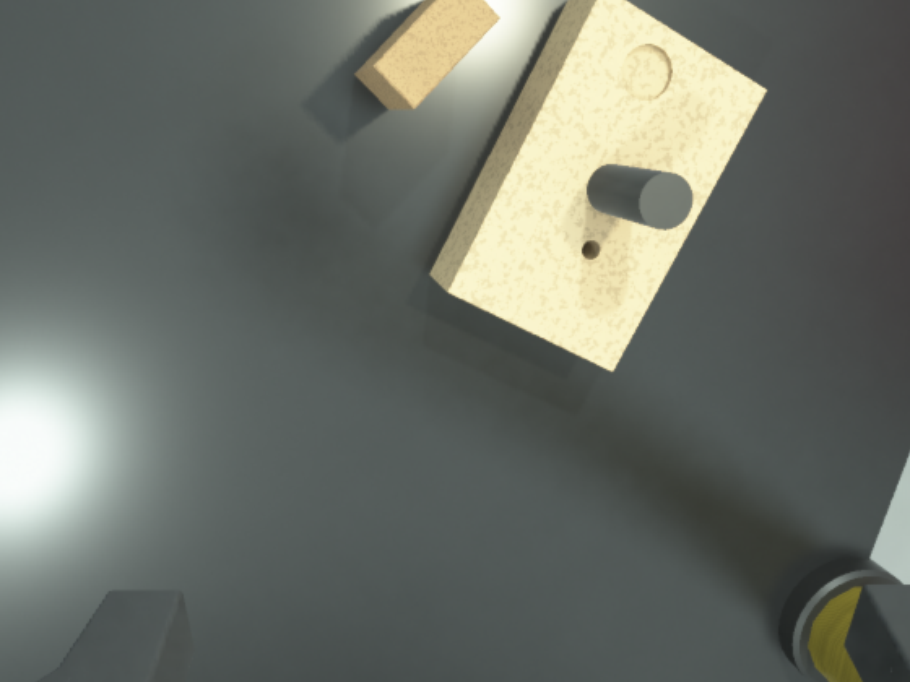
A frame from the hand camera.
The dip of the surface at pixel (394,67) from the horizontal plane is 0°.
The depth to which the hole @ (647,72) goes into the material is 0.004 m.
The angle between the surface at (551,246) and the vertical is 90°.
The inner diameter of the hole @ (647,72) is 0.026 m.
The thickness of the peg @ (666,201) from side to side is 0.025 m.
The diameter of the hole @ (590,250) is 0.010 m.
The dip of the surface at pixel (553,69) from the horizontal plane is 89°.
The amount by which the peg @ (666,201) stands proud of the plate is 0.066 m.
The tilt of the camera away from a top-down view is 18°.
